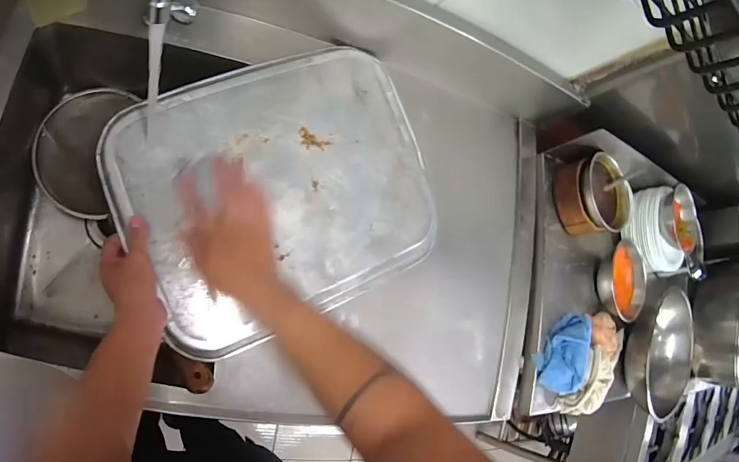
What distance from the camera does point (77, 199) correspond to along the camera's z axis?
0.609 m

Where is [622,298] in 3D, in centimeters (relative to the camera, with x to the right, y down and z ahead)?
(57.9, 14.9, 88.7)

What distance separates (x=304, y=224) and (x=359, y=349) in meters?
0.209

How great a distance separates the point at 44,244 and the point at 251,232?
457 mm

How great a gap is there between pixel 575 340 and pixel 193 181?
68.7 centimetres

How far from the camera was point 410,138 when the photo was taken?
69.2cm

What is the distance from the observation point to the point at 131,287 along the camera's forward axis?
44.5 cm

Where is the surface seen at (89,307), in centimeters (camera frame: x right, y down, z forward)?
(-49.0, 13.9, 67.3)

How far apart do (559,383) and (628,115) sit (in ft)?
1.884

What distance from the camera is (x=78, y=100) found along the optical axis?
26.50 inches

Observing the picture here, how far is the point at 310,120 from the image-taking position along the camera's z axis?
0.612 m

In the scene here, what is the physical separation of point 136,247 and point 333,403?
0.945ft

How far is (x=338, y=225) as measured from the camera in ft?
2.019

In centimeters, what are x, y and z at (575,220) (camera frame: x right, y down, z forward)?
(40.4, -1.9, 80.6)

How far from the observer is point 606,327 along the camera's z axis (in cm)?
83.2

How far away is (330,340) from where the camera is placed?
1.496 feet

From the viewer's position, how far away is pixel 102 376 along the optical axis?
37.8 centimetres
